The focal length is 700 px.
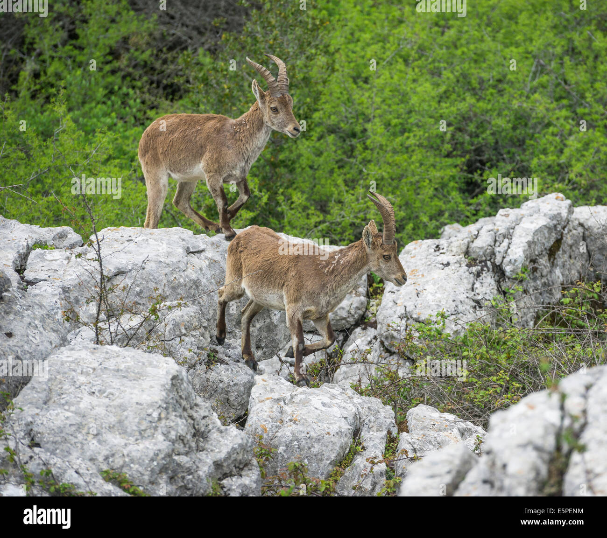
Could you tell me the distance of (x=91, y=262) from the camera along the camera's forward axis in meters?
8.70

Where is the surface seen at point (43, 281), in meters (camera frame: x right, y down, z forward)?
(-3.12, 0.15, 8.41)

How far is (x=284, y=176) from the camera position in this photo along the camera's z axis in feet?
50.5

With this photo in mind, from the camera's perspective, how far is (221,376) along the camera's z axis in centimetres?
841

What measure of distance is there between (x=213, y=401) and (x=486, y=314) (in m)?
3.99

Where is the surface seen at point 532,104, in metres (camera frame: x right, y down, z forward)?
(5.54, -3.99, 16.95)

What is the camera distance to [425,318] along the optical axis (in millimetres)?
10047

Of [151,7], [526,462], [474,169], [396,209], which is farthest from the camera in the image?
[151,7]

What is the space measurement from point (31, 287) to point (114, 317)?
1.01 meters

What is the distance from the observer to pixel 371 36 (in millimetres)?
19062

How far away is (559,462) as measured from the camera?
3.96 m

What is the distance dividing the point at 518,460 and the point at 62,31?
19357 millimetres

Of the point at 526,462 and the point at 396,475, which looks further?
the point at 396,475

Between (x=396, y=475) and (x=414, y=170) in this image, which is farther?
(x=414, y=170)

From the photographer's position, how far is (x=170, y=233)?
9.84 m

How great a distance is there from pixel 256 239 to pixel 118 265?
1.81m

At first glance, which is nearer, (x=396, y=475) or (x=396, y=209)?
(x=396, y=475)

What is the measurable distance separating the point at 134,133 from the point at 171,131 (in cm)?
699

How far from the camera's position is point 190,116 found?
1053 centimetres

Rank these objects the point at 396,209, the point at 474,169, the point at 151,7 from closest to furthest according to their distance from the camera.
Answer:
the point at 396,209, the point at 474,169, the point at 151,7

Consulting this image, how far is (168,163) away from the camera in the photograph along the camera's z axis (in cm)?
1038

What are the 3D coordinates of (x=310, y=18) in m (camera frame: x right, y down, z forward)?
(0.15, -5.56, 15.55)

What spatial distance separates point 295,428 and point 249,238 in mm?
3147
